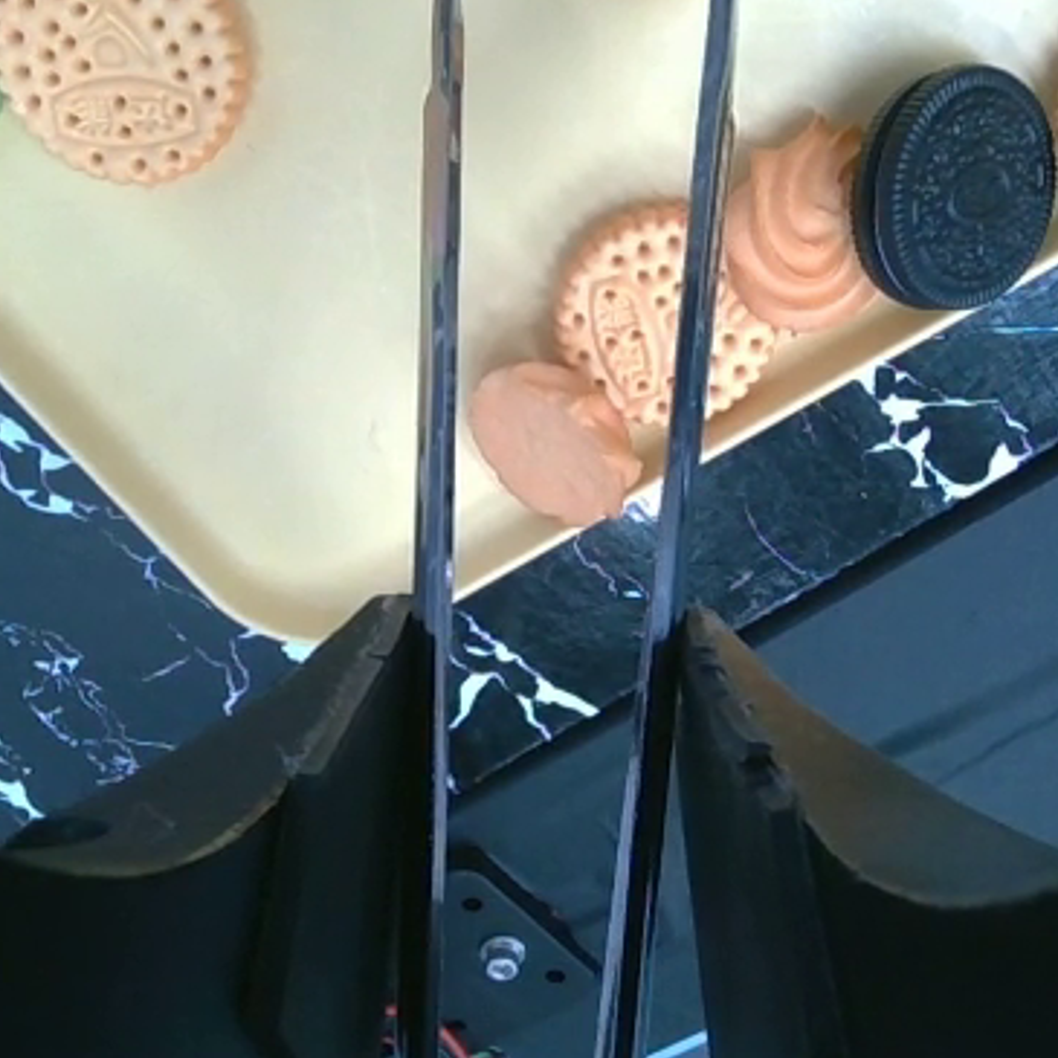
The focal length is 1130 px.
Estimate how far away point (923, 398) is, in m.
0.26
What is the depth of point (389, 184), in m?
0.24
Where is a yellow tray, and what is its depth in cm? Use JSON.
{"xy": [207, 334], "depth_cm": 25.3}
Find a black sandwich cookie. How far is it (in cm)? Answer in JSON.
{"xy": [955, 175], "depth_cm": 20.9}
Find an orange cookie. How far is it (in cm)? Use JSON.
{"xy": [117, 36], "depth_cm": 21.3}
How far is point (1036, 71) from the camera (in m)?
0.22
